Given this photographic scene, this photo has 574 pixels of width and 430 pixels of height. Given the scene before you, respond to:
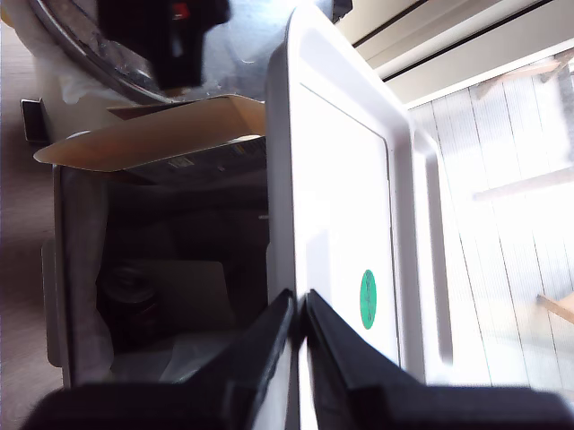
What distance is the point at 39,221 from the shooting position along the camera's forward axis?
2.844 feet

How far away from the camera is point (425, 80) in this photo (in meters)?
0.565

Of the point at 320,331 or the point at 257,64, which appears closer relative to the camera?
the point at 320,331

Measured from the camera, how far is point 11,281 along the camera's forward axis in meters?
0.835

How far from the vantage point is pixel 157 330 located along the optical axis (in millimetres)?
543

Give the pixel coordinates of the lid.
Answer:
(341, 224)

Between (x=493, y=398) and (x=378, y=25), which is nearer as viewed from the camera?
(x=493, y=398)

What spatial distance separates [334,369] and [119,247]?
0.548m

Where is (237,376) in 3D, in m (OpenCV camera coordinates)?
(-0.011, 0.031, 0.079)

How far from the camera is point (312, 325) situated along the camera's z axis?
0.106 meters

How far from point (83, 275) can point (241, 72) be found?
0.749ft

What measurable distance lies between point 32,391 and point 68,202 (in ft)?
2.479

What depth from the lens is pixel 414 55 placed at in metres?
0.544

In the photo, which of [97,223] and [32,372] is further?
[32,372]

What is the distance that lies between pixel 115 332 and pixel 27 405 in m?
0.511

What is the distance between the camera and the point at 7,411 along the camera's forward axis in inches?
32.27

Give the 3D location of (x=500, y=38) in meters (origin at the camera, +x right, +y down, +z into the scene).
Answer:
(0.236, -0.203, 0.468)

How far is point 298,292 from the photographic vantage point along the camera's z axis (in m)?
0.119
